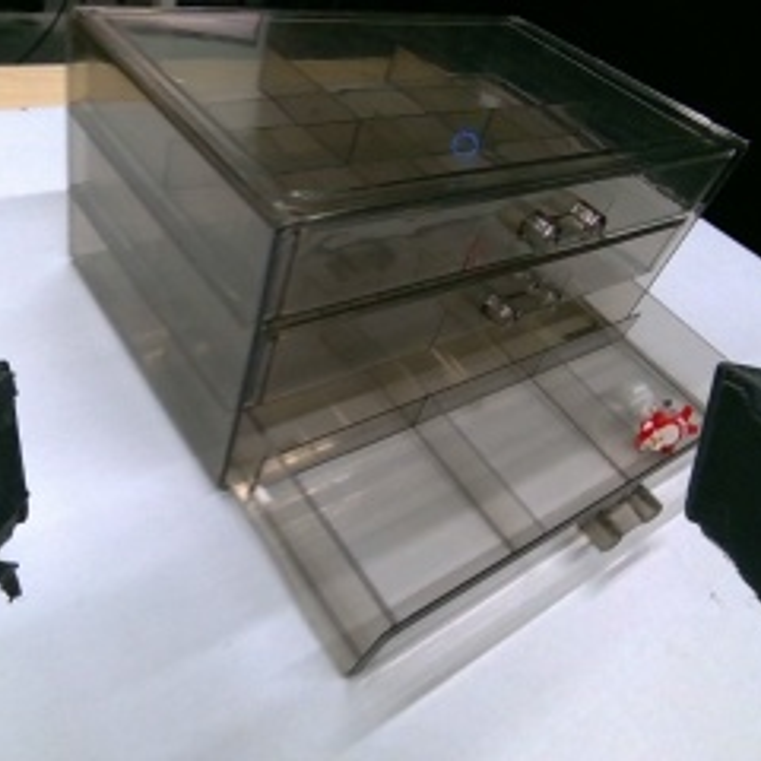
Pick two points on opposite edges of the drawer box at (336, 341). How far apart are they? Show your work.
Real size ≈ 25.5 cm
Edge pixels: (123, 335), (715, 352)
Size in the image = √((715 - 123)² + (352 - 335)²) = 592 px
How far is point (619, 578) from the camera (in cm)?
24.0
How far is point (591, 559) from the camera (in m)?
0.24
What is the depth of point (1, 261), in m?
0.29
